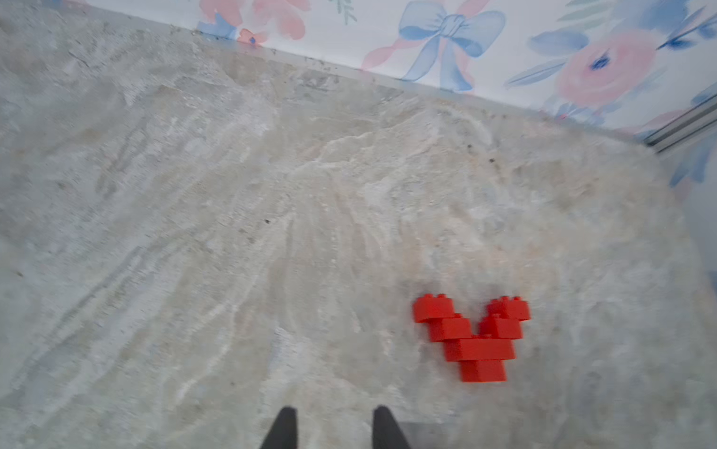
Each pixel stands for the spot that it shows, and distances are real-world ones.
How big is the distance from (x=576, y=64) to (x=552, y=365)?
1.348 feet

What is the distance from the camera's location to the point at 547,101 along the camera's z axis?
22.25 inches

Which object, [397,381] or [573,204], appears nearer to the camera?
[397,381]

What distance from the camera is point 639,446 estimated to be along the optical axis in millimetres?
368

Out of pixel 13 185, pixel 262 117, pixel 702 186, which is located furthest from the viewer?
pixel 702 186

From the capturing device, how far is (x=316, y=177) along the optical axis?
0.378m

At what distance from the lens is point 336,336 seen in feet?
1.023

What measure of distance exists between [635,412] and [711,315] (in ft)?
0.754

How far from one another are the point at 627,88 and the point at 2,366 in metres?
0.841

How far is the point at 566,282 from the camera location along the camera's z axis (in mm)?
431

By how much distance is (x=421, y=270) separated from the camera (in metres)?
0.371

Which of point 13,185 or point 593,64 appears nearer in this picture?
point 13,185

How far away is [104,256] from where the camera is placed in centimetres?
27.4

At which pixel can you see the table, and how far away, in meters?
(133, 245), 0.286 meters

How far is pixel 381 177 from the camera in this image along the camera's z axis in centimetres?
40.7

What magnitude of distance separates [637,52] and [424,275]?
45.7cm

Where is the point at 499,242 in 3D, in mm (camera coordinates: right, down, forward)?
(180, 23, 425)

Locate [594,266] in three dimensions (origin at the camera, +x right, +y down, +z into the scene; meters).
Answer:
(0.321, 0.056, 0.459)
